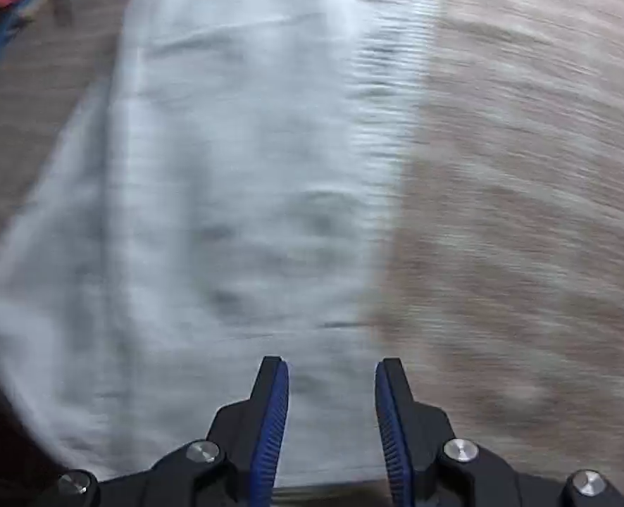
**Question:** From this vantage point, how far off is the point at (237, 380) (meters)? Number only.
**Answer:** 0.187

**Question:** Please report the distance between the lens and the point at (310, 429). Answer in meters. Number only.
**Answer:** 0.174

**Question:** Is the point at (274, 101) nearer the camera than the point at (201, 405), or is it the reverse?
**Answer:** point at (201, 405)

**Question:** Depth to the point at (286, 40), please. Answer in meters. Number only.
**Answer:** 0.250

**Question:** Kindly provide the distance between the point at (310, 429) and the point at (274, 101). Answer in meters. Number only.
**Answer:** 0.173

